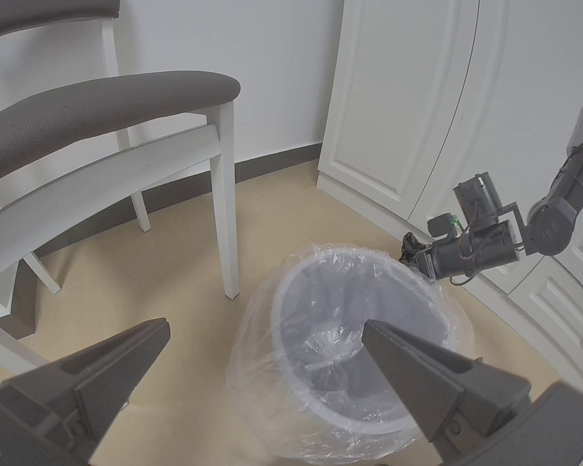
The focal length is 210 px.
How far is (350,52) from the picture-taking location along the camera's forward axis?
531mm

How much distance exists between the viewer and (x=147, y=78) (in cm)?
11.8

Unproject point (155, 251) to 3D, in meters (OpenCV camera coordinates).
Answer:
(-0.385, 0.059, 0.533)

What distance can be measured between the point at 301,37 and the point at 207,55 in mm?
409

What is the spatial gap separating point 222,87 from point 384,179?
618 millimetres

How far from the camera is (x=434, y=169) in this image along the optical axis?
534 mm

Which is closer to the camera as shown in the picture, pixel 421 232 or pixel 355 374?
pixel 355 374

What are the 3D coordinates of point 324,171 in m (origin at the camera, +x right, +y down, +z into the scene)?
(0.135, -0.247, 0.838)

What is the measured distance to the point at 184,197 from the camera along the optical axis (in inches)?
28.12

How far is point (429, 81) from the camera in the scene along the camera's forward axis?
431 mm

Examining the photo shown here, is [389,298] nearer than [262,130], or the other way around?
[389,298]

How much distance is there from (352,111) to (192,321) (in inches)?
29.91

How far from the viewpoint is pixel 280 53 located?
2.086 feet

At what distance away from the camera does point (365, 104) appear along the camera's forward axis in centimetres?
59.4

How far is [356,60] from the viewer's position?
0.534 metres

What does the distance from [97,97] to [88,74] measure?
50.4cm

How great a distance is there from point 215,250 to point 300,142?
70.5 centimetres

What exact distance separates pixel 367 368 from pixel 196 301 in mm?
376

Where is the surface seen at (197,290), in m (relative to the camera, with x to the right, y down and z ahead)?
(-0.223, 0.141, 0.475)

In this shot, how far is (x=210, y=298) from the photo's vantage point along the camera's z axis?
1.533ft

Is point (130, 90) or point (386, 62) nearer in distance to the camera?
point (130, 90)

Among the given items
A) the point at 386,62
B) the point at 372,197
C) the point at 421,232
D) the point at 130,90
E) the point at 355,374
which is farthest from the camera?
the point at 372,197

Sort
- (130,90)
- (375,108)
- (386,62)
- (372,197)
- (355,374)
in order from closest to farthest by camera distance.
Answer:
1. (130,90)
2. (355,374)
3. (386,62)
4. (375,108)
5. (372,197)
